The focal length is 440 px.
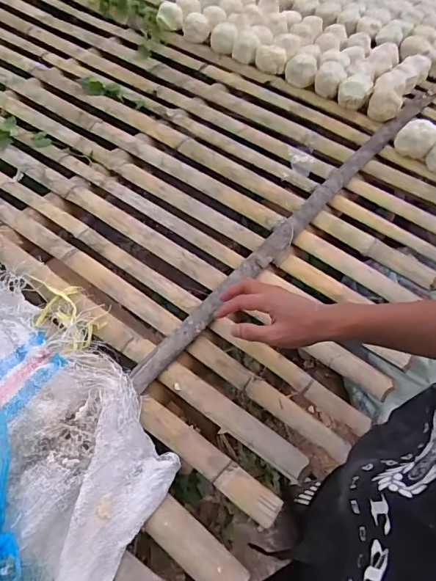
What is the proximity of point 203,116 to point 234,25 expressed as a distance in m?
0.28

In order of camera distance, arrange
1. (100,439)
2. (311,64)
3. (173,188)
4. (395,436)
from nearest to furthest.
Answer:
(395,436) → (100,439) → (173,188) → (311,64)

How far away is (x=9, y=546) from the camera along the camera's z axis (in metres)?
0.48

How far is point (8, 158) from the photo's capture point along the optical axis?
0.88 m

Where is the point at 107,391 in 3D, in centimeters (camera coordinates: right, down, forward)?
(-14.9, 13.6, 59.4)

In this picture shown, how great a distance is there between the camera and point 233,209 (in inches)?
32.27

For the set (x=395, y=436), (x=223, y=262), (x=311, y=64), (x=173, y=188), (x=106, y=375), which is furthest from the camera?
(x=311, y=64)

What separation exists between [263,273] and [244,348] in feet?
0.45

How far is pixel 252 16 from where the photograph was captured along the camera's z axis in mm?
1088

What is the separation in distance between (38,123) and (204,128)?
0.35 metres

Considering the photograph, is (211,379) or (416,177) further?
(416,177)

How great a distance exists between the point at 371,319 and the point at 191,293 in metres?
0.29

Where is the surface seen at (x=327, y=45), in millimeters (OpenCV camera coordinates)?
(260, -580, 1046)

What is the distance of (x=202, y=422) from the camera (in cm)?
60.6

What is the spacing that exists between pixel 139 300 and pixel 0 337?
0.683 ft

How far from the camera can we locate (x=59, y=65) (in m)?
1.07

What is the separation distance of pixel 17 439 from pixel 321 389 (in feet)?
1.38

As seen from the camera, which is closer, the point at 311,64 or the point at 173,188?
the point at 173,188

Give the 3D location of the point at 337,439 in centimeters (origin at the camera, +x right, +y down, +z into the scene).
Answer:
(16.3, 20.5, 60.5)

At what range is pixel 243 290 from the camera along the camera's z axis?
0.62 metres

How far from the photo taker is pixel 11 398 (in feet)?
1.94

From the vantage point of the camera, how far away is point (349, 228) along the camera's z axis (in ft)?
2.69

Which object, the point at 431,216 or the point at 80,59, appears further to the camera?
the point at 80,59
